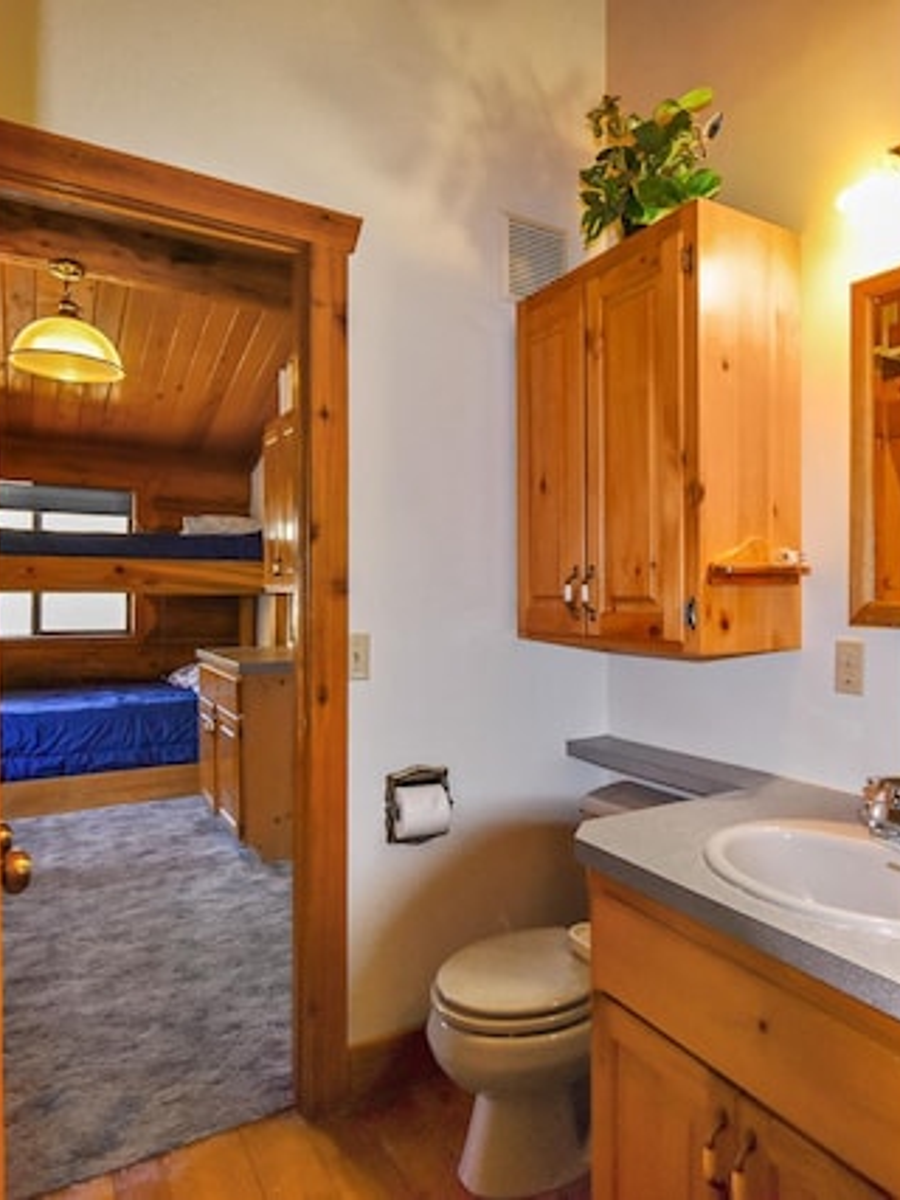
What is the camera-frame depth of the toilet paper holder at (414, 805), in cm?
205.7
